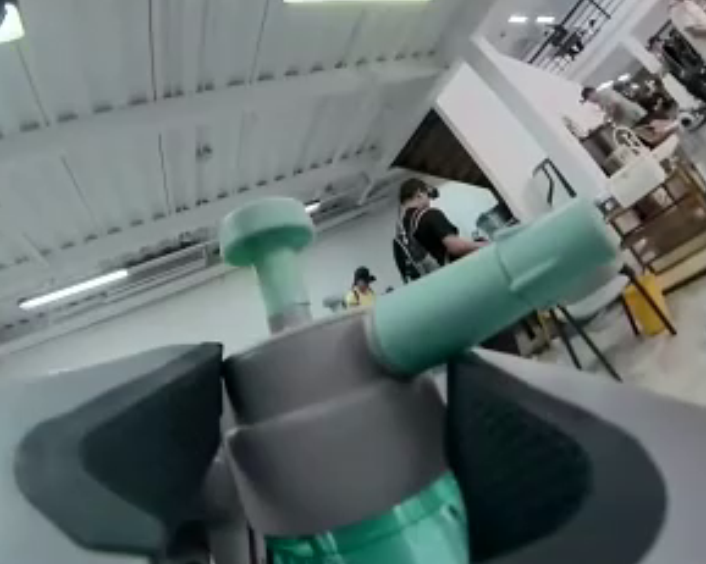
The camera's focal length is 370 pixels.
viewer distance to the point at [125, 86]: 187.2 centimetres.
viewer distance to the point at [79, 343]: 430.8 centimetres.
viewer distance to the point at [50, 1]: 108.3 centimetres.
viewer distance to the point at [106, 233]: 339.3 centimetres.
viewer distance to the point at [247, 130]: 305.4 centimetres.
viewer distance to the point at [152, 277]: 456.4 centimetres.
